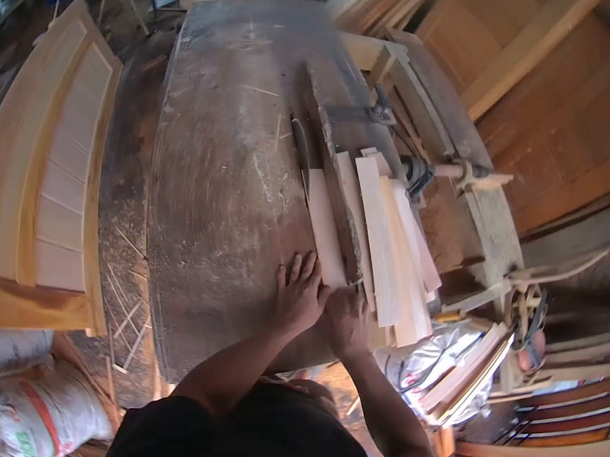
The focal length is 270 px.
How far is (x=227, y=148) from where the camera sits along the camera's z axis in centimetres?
63.8

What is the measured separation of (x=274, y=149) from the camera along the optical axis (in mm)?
663

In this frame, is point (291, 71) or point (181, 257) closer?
point (181, 257)

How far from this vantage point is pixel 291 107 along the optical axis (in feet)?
2.40

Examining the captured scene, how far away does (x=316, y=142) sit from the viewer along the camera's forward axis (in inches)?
27.68

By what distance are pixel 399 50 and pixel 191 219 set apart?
127.8cm

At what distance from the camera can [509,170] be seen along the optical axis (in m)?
1.56

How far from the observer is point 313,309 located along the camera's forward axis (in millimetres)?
497

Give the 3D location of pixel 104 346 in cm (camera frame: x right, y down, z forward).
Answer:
(-111.8, 65.4, 106.1)

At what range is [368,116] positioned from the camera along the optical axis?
0.77 m

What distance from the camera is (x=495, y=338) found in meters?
0.74

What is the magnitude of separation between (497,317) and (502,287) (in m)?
0.15

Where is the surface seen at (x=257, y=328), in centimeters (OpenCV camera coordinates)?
(-9.9, 20.7, 52.0)

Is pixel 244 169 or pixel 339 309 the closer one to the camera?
pixel 339 309

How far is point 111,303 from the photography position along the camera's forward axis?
1.16 m

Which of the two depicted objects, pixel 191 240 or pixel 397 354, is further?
pixel 397 354

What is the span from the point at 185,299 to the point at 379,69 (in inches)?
55.44

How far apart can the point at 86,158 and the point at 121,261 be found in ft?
2.45

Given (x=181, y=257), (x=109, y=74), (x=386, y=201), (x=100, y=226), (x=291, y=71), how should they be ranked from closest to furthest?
(x=181, y=257) → (x=386, y=201) → (x=291, y=71) → (x=100, y=226) → (x=109, y=74)

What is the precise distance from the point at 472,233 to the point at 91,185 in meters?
2.04

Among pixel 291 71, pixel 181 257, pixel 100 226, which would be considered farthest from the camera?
pixel 100 226

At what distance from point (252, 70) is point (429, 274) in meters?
0.81

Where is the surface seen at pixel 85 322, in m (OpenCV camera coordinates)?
(-1.129, 0.480, 0.954)
